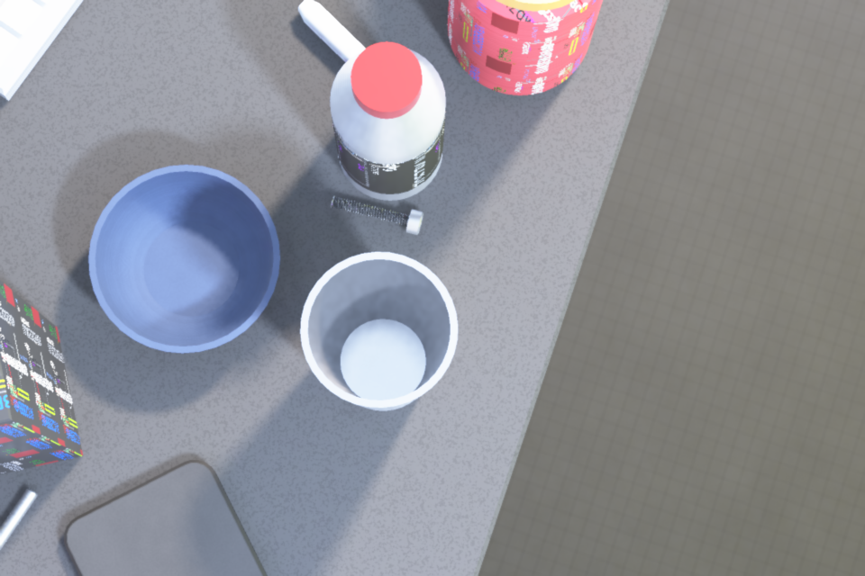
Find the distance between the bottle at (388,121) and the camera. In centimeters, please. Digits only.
89.2
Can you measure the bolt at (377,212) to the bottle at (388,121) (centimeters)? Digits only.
11.1
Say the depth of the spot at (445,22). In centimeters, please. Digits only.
102.1
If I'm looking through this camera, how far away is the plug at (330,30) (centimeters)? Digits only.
100.7
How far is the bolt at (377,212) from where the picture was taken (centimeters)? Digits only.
99.7
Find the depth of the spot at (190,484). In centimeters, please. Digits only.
97.6
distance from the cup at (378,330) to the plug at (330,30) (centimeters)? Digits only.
14.7
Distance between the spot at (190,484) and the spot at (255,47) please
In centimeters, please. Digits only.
21.4
